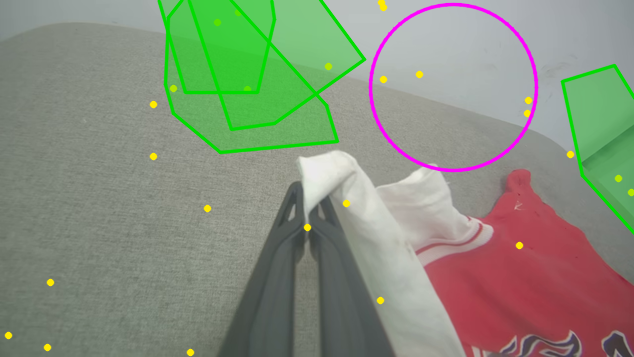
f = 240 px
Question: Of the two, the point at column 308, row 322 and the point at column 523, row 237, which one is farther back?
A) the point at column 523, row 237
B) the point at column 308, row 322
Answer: A)

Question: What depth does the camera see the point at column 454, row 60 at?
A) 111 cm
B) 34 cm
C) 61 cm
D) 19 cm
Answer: C)

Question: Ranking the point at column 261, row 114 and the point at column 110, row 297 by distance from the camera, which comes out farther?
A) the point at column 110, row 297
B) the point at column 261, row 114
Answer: B)

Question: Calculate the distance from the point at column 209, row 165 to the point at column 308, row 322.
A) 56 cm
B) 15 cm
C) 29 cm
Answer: B)

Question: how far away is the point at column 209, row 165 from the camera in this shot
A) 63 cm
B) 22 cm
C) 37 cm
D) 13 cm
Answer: B)

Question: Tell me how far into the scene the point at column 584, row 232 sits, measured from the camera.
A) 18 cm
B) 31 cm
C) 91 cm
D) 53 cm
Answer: B)

